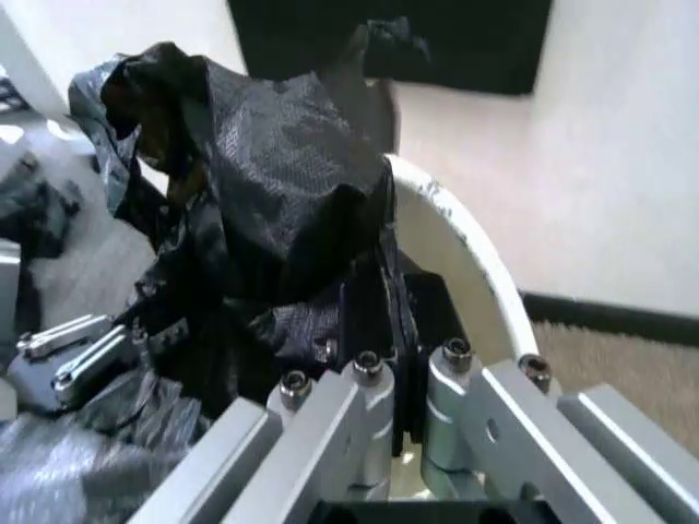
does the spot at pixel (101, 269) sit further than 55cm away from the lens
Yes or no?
Yes
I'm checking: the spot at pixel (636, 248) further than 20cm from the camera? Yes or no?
Yes
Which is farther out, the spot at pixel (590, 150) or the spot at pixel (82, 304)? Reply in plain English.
The spot at pixel (82, 304) is the farther one.
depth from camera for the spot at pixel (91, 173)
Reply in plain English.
It's 109.5cm away.
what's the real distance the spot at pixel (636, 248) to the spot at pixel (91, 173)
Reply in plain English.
Estimated: 135.3cm.
